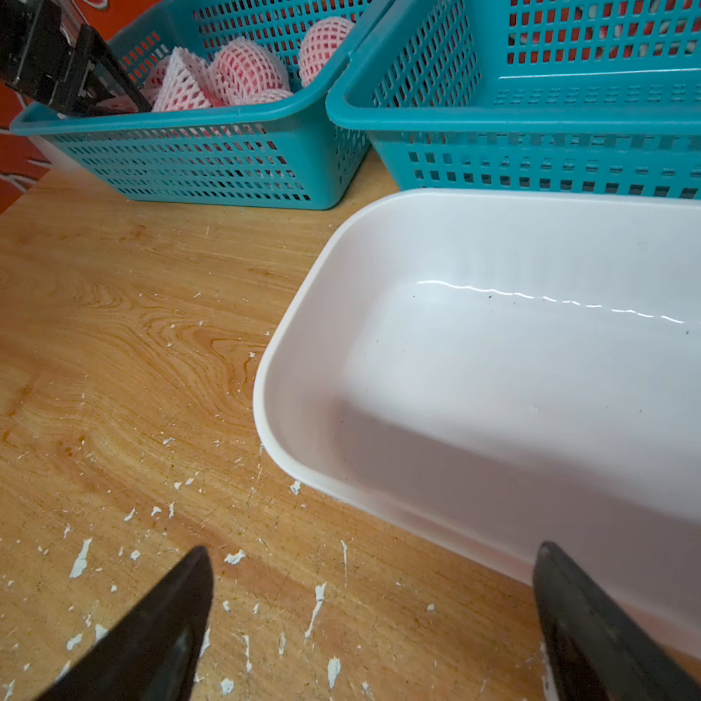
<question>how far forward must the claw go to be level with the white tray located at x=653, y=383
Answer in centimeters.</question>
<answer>10.8 centimeters.</answer>
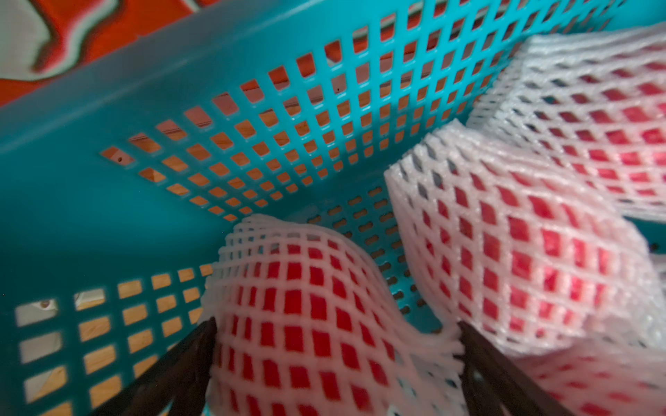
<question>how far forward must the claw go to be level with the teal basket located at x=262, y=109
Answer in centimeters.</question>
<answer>3.5 centimeters.</answer>
